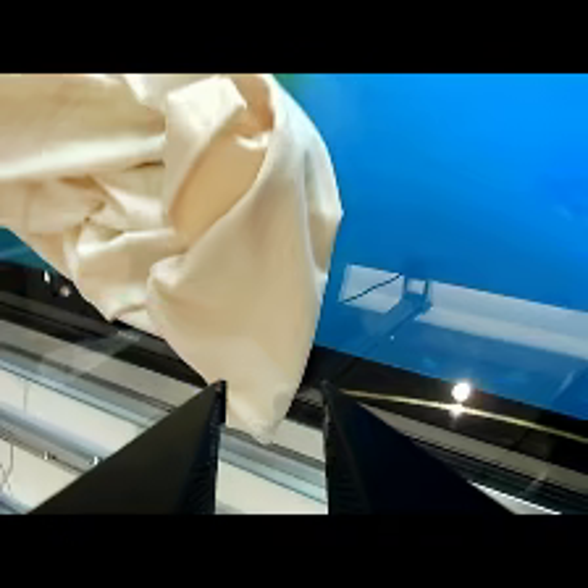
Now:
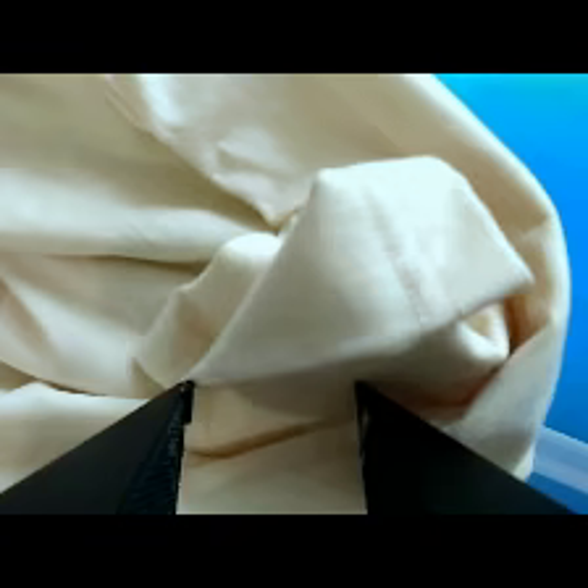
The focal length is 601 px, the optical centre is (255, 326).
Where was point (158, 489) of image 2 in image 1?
on the gripper
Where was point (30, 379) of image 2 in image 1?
[119, 230]
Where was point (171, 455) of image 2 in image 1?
on the gripper
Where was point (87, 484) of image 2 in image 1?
on the gripper
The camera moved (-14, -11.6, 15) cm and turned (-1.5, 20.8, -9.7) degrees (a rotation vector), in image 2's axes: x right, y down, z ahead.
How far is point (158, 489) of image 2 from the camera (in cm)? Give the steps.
Match in image 1: it moves with the camera, so can't triangulate
Depth by eye ≈ 13.7 cm
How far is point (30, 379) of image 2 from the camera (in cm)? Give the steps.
Match in image 1: (119, 230)
Lens distortion: small
Corrected for the turn = (119, 230) rotated by (1.5, -20.8, 9.7) degrees = (-119, 151)
Disparity in y = 151 - 379 = -228 px
Pixels from centre = 151 - 326 = -175 px
Depth = (focal length * move down - pixels from centre * move ahead) / disparity = (601 * (-11.6) - (-175) * 15) / (-228) = (-6971.6 - (-2625)) / (-228) = -4346.6 / (-228) = 19.1 cm
